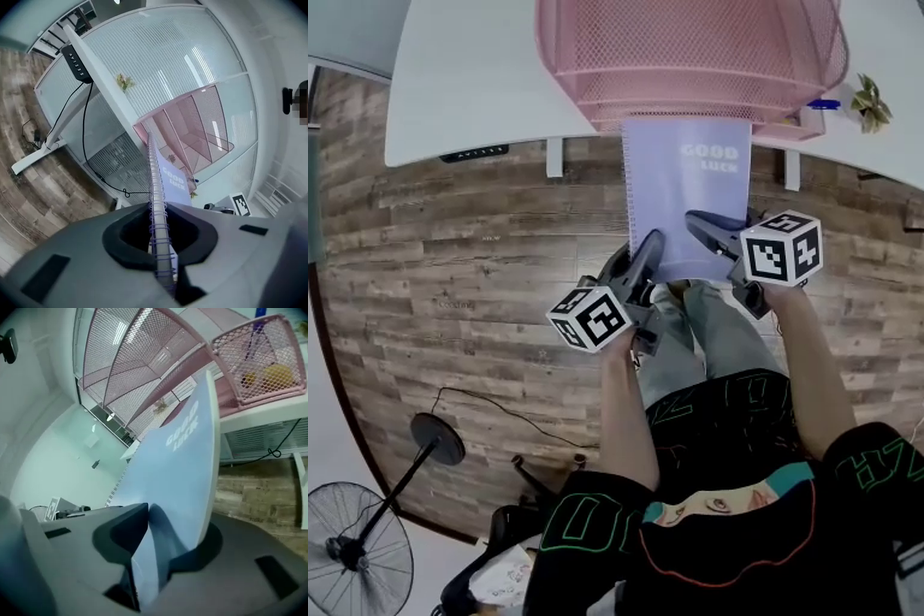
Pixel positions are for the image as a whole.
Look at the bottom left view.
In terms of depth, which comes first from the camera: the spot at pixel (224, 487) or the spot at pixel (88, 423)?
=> The spot at pixel (224, 487).
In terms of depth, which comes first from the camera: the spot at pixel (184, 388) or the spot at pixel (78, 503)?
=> The spot at pixel (184, 388).
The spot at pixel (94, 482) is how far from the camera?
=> Around 1.77 m.
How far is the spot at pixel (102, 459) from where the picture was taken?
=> Around 1.90 m.
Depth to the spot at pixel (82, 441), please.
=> Around 1.69 m.
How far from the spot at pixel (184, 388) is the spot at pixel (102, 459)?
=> Around 1.99 m.
